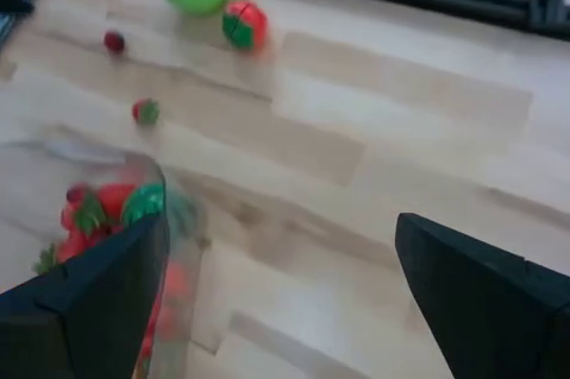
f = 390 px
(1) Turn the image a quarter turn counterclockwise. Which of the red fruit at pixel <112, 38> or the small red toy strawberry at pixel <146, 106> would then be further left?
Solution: the red fruit
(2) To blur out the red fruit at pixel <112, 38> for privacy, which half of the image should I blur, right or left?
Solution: left
